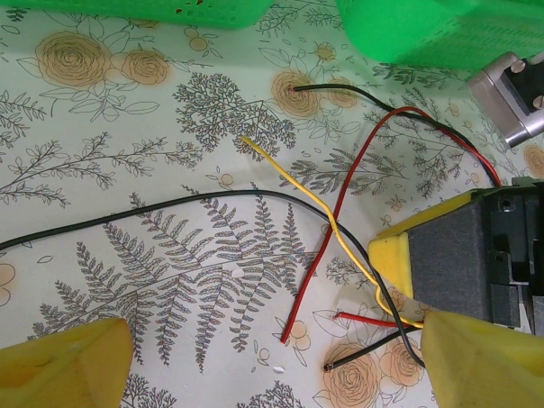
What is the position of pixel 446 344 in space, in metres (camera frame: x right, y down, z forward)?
(0.041, 0.033, 0.082)

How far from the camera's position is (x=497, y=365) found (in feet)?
0.213

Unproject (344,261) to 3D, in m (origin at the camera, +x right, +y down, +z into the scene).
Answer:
(0.048, 0.038, 0.231)

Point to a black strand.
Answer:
(160,205)

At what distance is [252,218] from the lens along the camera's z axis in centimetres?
21.8

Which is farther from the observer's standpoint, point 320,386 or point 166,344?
point 320,386

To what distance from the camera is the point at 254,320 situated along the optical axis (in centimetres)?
19.9

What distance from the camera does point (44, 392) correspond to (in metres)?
0.061

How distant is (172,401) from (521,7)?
304 mm

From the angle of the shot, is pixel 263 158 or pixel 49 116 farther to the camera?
pixel 263 158

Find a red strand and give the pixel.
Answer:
[342,193]

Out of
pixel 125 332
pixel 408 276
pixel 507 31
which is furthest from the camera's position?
pixel 507 31

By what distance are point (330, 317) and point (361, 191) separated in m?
0.093

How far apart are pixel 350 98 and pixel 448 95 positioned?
112 millimetres

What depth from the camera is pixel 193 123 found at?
8.80 inches

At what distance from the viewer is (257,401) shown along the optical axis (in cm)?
18.6

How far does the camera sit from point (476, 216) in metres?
0.157

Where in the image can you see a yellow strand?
(294, 180)

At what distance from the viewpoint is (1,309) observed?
0.159 metres

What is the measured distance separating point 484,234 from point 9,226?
226mm
